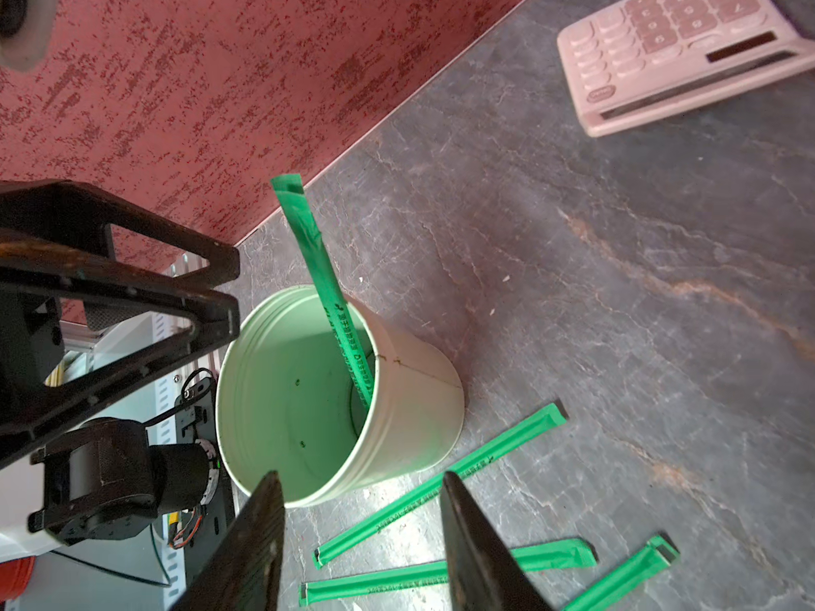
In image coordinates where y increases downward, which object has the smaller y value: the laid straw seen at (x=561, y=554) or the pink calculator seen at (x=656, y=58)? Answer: the pink calculator
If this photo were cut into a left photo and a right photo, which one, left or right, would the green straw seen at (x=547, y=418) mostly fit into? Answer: right
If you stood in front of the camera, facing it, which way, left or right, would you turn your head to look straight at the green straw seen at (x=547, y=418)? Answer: left
